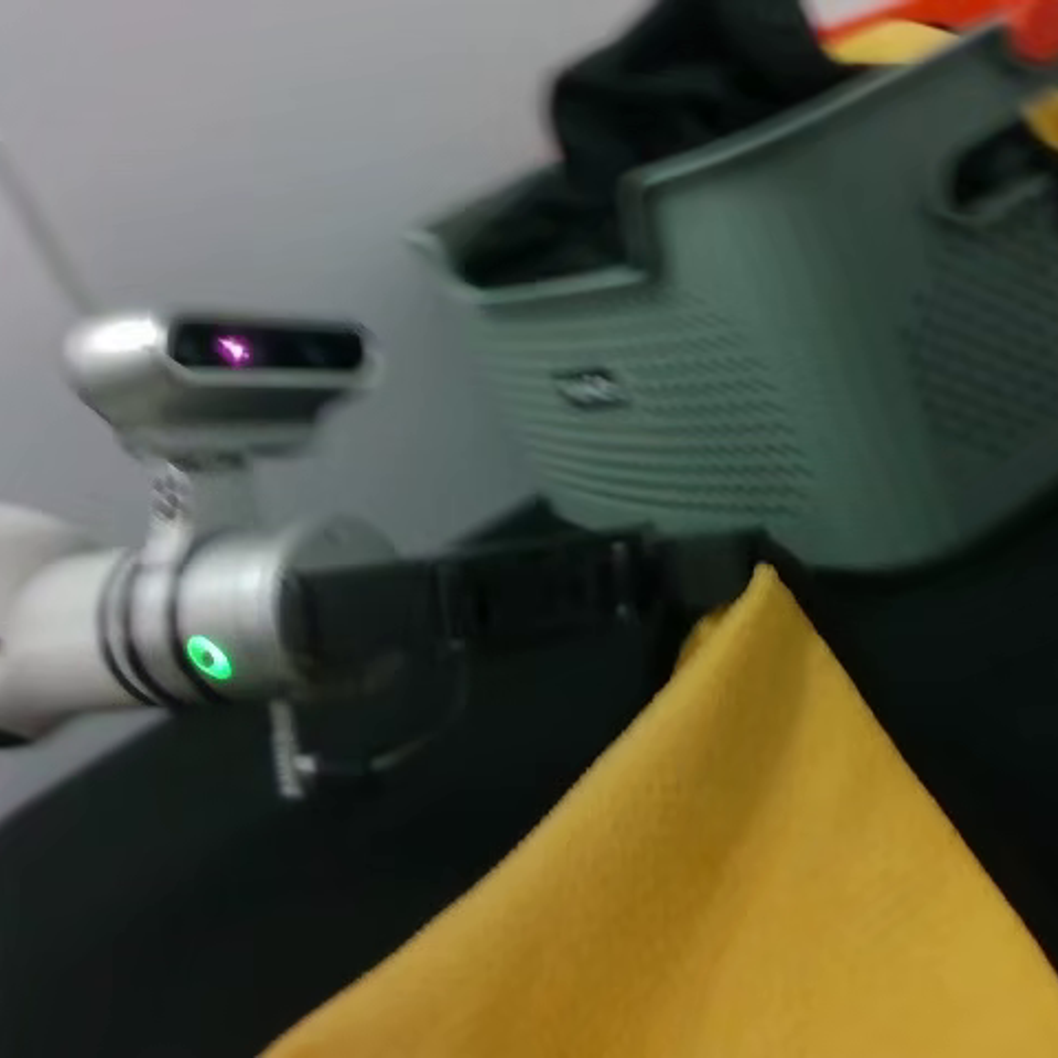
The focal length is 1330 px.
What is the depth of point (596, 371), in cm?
61.3
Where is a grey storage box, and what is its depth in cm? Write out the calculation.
Position in the image: (856, 362)
Edges: (784, 114), (934, 557)
Size in pixels = √((934 - 784)² + (557 - 114)²) = 468 px
Physical size ≈ 18.4 cm
Distance = focal length × physical size / size in pixels = 1330 × 18.4 / 468 = 52.3 cm
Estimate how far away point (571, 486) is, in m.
0.72
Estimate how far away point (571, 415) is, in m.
0.66
